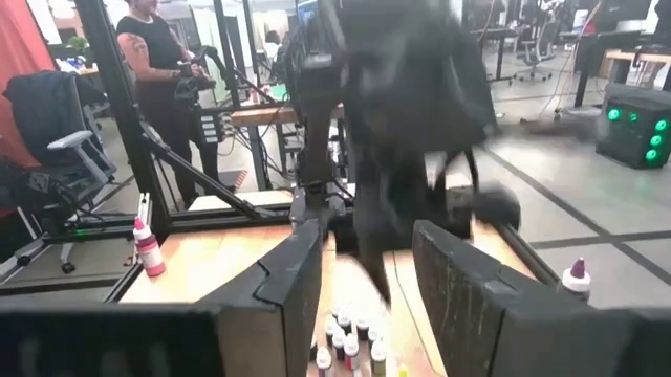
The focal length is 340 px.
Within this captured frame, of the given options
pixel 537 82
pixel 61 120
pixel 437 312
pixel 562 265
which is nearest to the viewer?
pixel 437 312

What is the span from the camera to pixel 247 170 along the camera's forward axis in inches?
124.45

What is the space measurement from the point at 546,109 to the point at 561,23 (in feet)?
3.823

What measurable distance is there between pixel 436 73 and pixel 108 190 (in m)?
3.759

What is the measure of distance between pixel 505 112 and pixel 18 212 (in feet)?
17.277

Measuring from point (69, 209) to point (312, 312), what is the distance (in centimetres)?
92.9

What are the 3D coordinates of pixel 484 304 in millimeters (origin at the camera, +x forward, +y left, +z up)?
(68, -31, -24)

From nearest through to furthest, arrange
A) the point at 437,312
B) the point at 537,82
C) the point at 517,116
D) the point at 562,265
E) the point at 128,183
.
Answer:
the point at 437,312 < the point at 562,265 < the point at 128,183 < the point at 517,116 < the point at 537,82

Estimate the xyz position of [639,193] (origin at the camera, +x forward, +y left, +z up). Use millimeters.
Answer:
(2540, -2314, -46)

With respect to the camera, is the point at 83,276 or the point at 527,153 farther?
the point at 527,153

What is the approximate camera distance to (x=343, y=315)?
0.470m

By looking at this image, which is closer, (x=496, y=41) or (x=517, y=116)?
(x=517, y=116)

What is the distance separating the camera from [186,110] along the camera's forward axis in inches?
78.13

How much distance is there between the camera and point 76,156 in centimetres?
214.9

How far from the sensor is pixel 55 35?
10.437 ft

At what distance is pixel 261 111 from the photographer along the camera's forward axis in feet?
6.615

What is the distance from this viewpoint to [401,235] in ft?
0.772

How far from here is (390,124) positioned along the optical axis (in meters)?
0.206

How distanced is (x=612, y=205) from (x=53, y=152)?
3.799 meters

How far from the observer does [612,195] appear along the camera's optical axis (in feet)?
8.384

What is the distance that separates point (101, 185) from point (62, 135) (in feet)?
1.255

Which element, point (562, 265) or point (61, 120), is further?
point (61, 120)

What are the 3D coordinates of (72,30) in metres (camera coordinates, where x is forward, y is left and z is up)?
(3.491, 2.712, 1.628)
